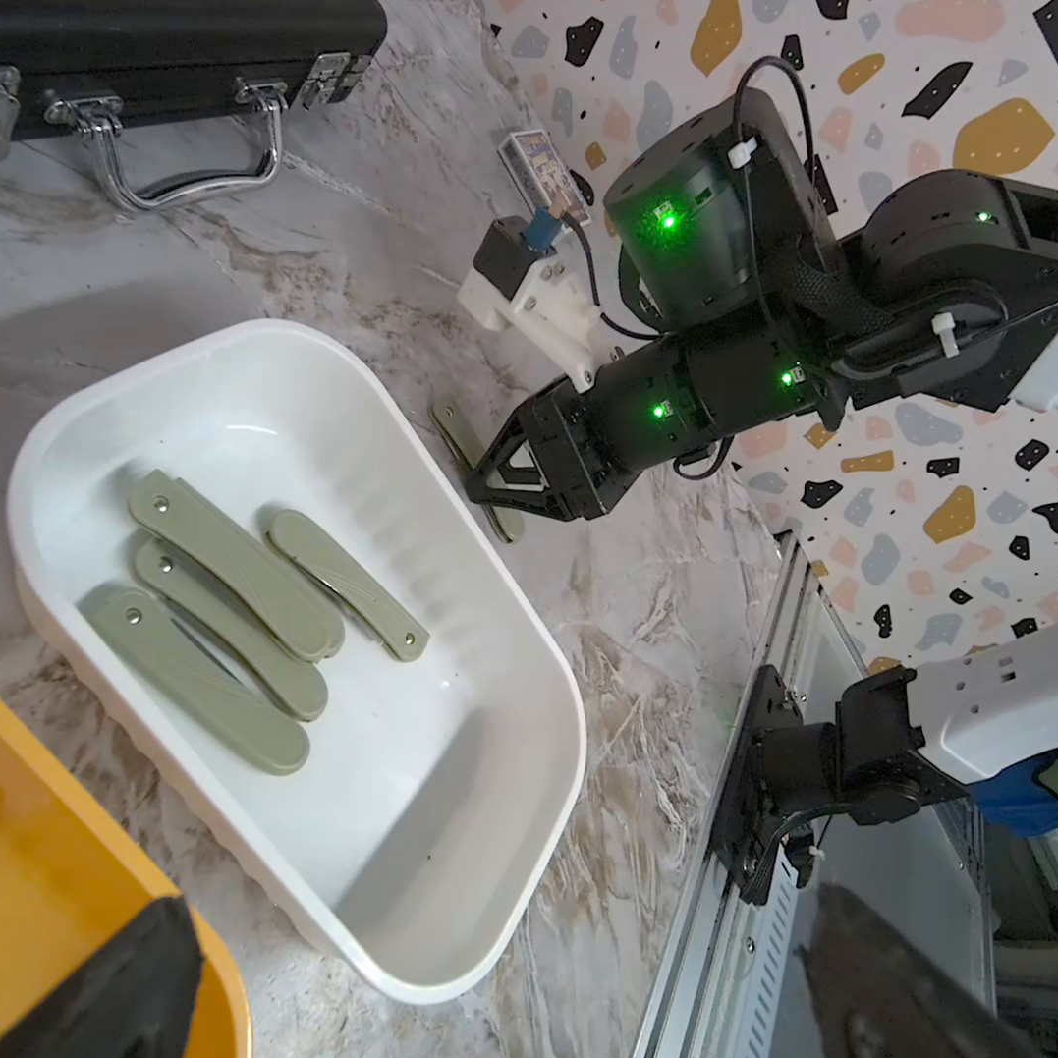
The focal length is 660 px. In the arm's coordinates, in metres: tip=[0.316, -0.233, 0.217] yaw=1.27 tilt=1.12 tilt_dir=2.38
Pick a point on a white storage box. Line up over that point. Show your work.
White storage box: pixel (399, 843)
Spot straight below the gripper: (109, 918)
Error right in the picture: about 0.116 m
Error up in the picture: about 0.028 m
Picture right, in the arm's axes = (cos(yaw), sin(yaw)) = (cos(1.27), sin(1.27)) = (0.296, 0.955)
Picture up, in the arm's axes = (-sin(yaw), cos(yaw)) = (-0.955, 0.296)
Move = error right * picture right + error up * picture up = 0.116 * (0.296, 0.955) + 0.028 * (-0.955, 0.296) = (0.008, 0.119) m
Goal = tip + move = (0.316, -0.233) + (0.008, 0.119) = (0.324, -0.114) m
Length of the move = sqrt(0.008^2 + 0.119^2) = 0.119 m
Lined up already (within 0.02 m)? 0.119 >= 0.02, so no
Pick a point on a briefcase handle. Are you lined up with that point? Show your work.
Briefcase handle: pixel (91, 115)
Spot straight below the gripper: (109, 918)
Error right in the picture: about -0.085 m
Error up in the picture: about 0.282 m
Picture right, in the arm's axes = (cos(yaw), sin(yaw)) = (cos(1.27), sin(1.27)) = (0.296, 0.955)
Picture up, in the arm's axes = (-sin(yaw), cos(yaw)) = (-0.955, 0.296)
Move = error right * picture right + error up * picture up = -0.085 * (0.296, 0.955) + 0.282 * (-0.955, 0.296) = (-0.294, 0.002) m
Goal = tip + move = (0.316, -0.233) + (-0.294, 0.002) = (0.022, -0.231) m
Length of the move = sqrt((-0.294)^2 + 0.002^2) = 0.294 m
Lined up (within 0.02 m)? 0.294 >= 0.02, so no
